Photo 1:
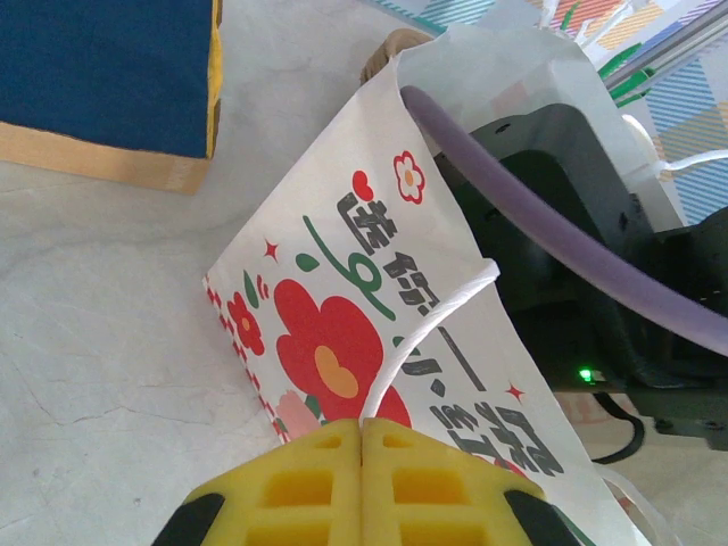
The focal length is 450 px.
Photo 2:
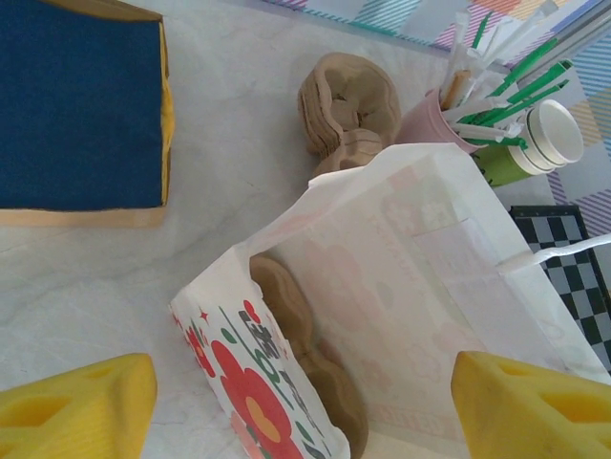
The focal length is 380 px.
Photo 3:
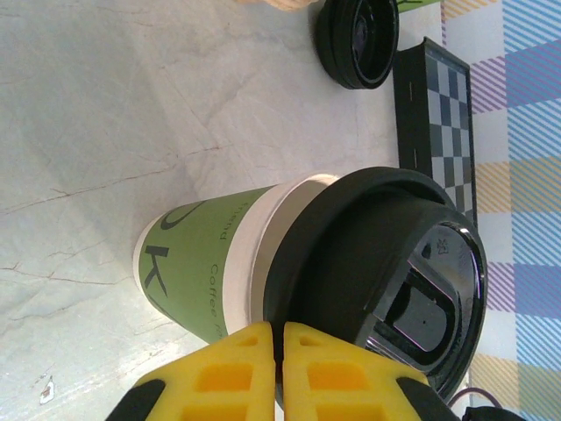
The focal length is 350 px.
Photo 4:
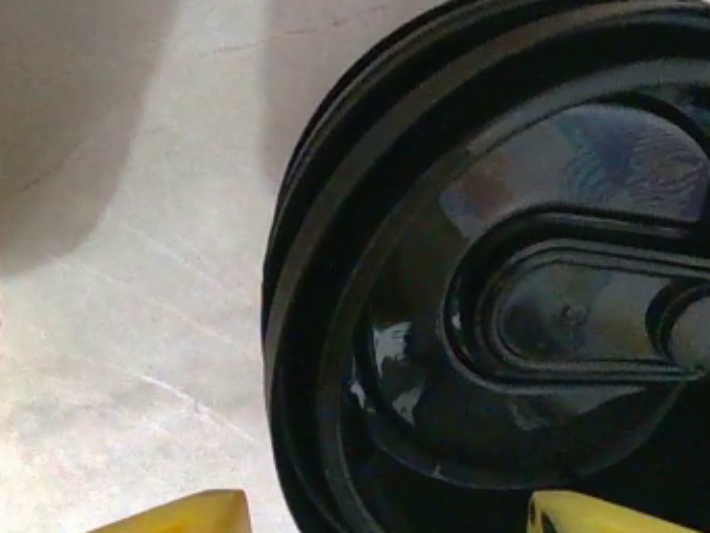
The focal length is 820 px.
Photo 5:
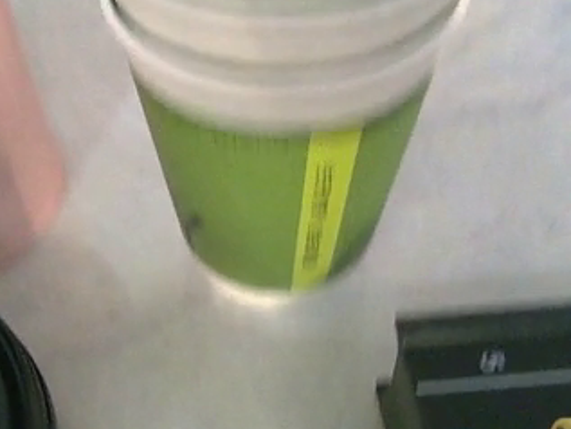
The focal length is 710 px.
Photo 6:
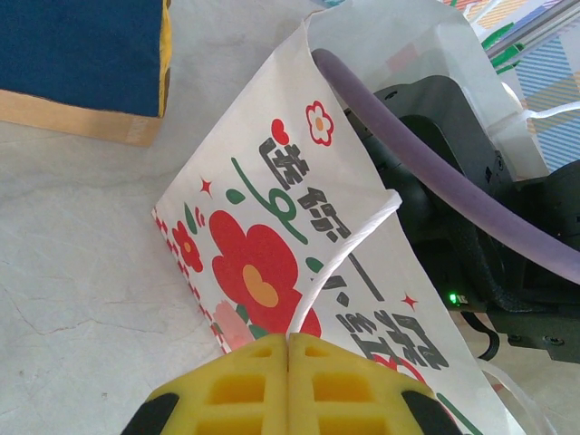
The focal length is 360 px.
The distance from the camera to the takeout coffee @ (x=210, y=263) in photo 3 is 124 mm.
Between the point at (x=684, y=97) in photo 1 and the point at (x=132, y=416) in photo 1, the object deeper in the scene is the point at (x=684, y=97) in photo 1.
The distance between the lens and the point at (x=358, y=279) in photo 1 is 180 mm.
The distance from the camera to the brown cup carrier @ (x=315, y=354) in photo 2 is 359 mm.
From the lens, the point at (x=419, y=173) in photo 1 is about 132 mm away.
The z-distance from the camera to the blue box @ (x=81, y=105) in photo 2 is 333 mm.
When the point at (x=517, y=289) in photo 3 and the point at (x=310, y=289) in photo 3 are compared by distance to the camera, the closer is the point at (x=310, y=289) in photo 3.
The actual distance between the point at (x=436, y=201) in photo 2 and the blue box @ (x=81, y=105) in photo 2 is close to 316 mm.
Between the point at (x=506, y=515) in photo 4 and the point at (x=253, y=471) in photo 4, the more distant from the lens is the point at (x=253, y=471) in photo 4.
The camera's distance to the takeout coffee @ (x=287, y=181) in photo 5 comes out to 178 mm.
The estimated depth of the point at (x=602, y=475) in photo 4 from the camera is 135 mm.
